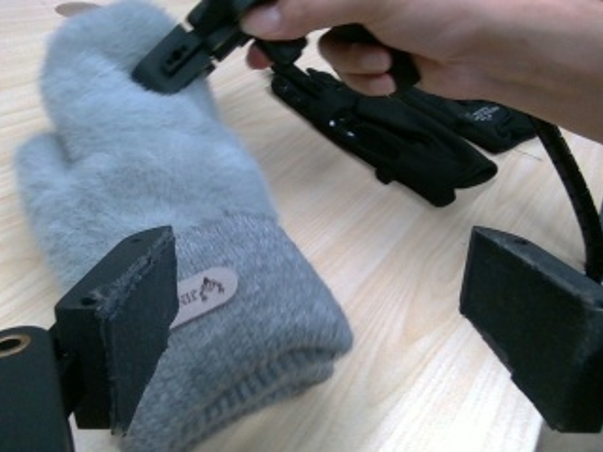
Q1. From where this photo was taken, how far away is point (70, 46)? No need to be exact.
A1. about 20cm

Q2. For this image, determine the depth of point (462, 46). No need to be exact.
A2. about 20cm

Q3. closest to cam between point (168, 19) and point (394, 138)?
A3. point (168, 19)

